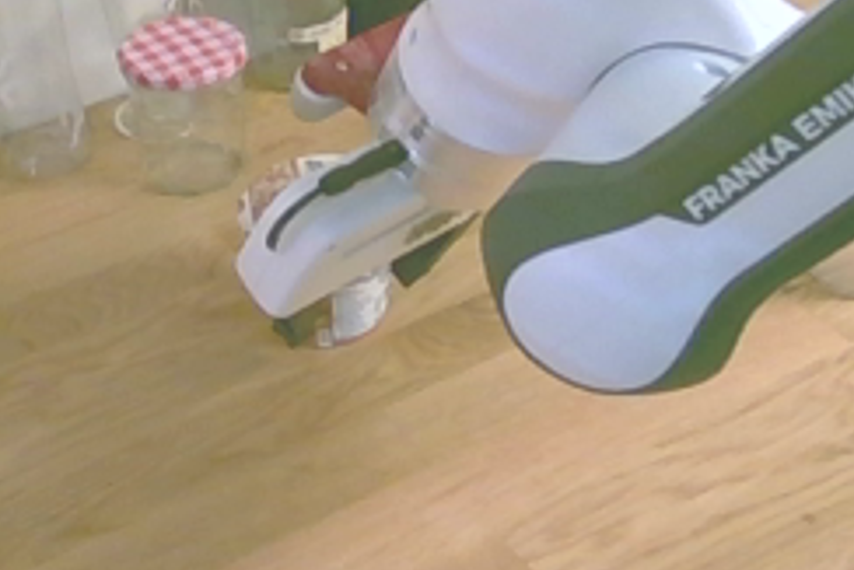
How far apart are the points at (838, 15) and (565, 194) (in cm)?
11.3
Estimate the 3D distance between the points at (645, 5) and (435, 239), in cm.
27.5
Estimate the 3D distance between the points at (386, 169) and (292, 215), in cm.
4.9
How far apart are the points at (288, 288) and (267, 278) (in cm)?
1.4
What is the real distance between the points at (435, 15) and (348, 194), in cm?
9.2
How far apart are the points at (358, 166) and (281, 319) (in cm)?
16.9
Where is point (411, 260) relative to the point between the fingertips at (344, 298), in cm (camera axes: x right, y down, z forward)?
3.8, -2.2, 0.5
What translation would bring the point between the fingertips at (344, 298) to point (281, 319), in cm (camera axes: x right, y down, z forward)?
-3.5, 1.0, -3.7
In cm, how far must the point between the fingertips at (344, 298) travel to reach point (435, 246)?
6.1
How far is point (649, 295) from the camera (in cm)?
45.7
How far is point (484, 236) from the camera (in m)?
0.50
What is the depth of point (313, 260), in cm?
61.0
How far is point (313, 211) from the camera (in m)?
0.60
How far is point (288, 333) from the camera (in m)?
0.75
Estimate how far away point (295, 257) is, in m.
0.61
